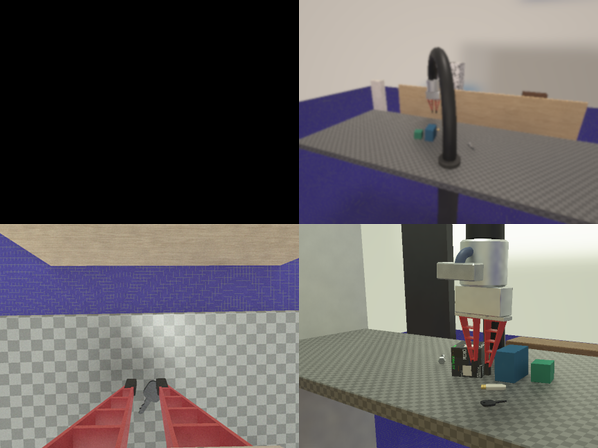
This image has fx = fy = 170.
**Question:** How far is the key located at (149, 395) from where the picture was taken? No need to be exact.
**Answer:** 21cm

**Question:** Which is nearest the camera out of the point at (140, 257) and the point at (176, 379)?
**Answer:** the point at (176, 379)

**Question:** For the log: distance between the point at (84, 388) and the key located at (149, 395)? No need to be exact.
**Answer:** 8cm

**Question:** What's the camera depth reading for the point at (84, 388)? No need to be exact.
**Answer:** 21cm

